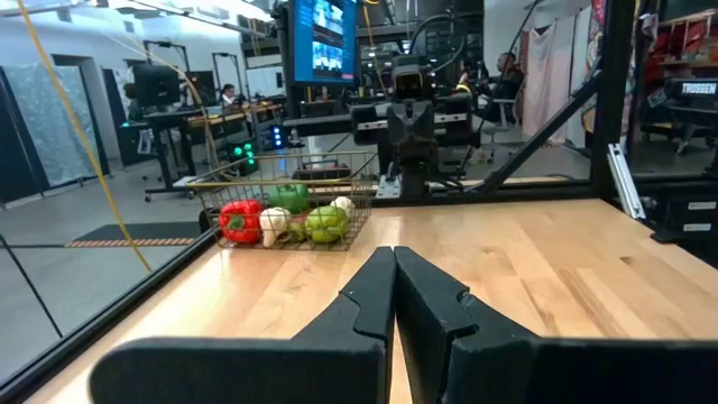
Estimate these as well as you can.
How much jaw opening does the red pepper require? (in inches) Number only.
Answer:
2.7
